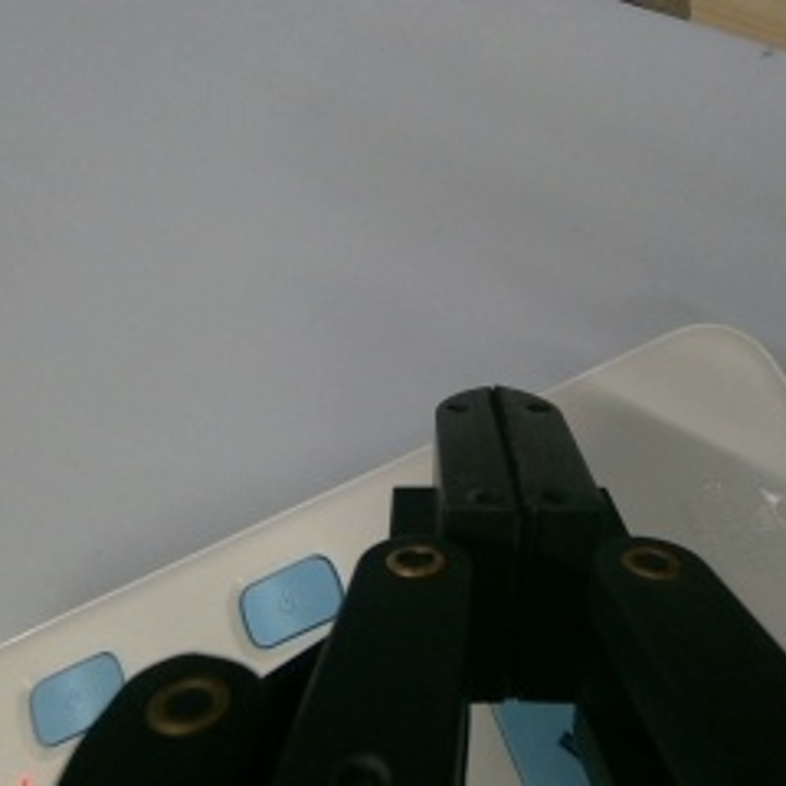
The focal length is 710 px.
Input: Pulling a string tight with the blue button seen at (x=289, y=600) as the anchor and the white power strip seen at (x=712, y=456) as the far end, which way does it stretch in the image, right or left?
1) left
2) right
Output: 2
Input: Sorting the white power strip seen at (x=712, y=456) and the blue button seen at (x=289, y=600) by pixel x in descending order, which comes first, the blue button seen at (x=289, y=600) or the white power strip seen at (x=712, y=456)?
1) the white power strip
2) the blue button
Output: 1
